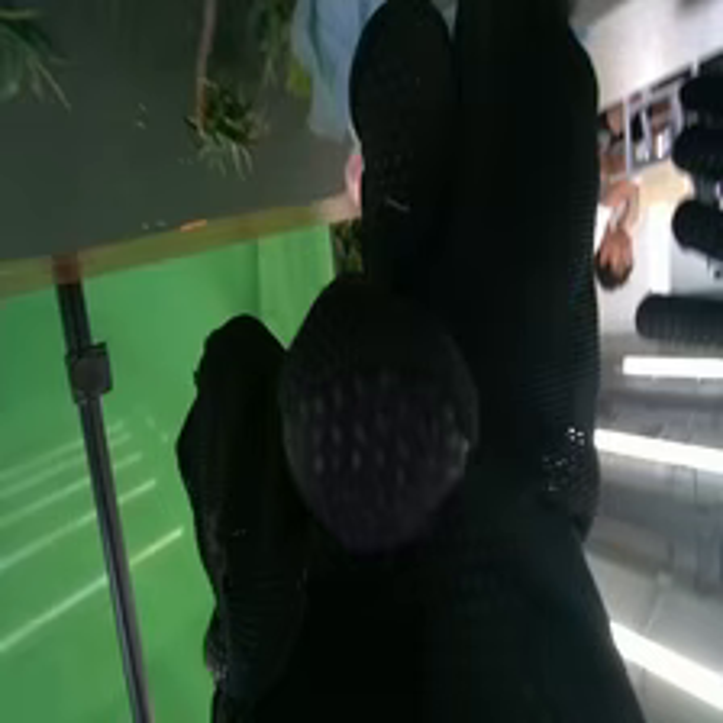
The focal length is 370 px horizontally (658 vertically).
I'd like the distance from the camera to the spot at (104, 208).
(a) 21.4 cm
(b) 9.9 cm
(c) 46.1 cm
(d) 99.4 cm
a

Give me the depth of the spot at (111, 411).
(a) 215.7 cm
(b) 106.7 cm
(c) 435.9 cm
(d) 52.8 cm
b

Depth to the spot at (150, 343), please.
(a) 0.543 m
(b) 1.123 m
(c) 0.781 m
b

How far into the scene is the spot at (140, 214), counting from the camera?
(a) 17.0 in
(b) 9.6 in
b

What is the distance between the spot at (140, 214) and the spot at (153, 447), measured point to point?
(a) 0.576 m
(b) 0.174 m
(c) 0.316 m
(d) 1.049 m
d

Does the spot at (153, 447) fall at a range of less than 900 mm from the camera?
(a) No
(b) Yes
a

